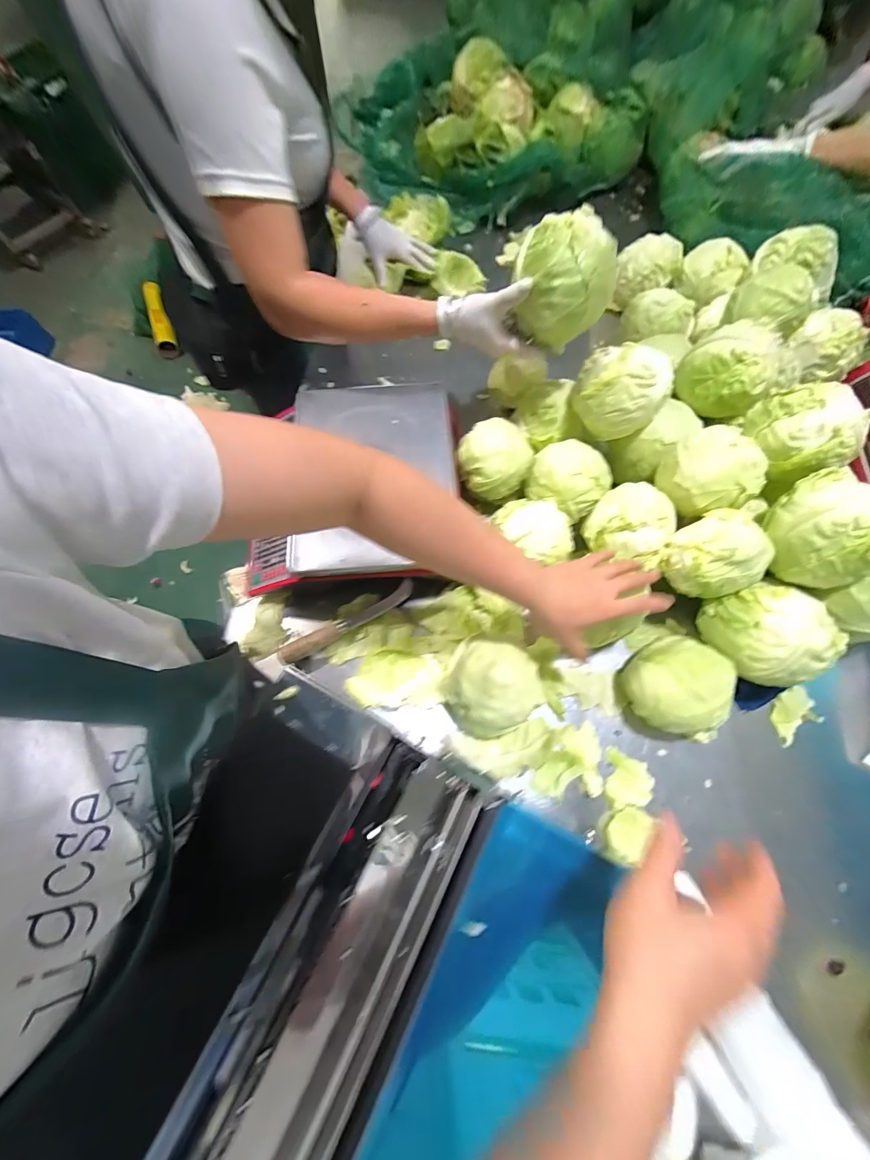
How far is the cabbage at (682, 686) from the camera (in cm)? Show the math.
Edges: (614, 686), (735, 686)
Real span across the line of sight ≈ 15.0 cm
Span in the image = 735 - 614 = 121 px
Focal length ≈ 390 px
Depth = focal length × real span / span in the image = 390 × 15.0 / 121 = 48.3 cm
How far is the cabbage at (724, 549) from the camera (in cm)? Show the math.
Edges: (662, 554), (774, 554)
Real span across the line of sight ≈ 13.5 cm
Span in the image = 774 - 662 = 112 px
Depth = focal length × real span / span in the image = 390 × 13.5 / 112 = 47.0 cm
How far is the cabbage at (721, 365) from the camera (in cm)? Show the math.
Edges: (675, 369), (779, 369)
Real span across the line of sight ≈ 14.4 cm
Span in the image = 779 - 675 = 104 px
Depth = focal length × real span / span in the image = 390 × 14.4 / 104 = 54.0 cm
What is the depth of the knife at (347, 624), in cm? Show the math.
Edges: (278, 660), (413, 588)
Real span across the line of sight ≈ 21.6 cm
Span in the image = √((413 - 278)² + (660 - 588)²) = 153 px
Depth = focal length × real span / span in the image = 390 × 21.6 / 153 = 55.1 cm
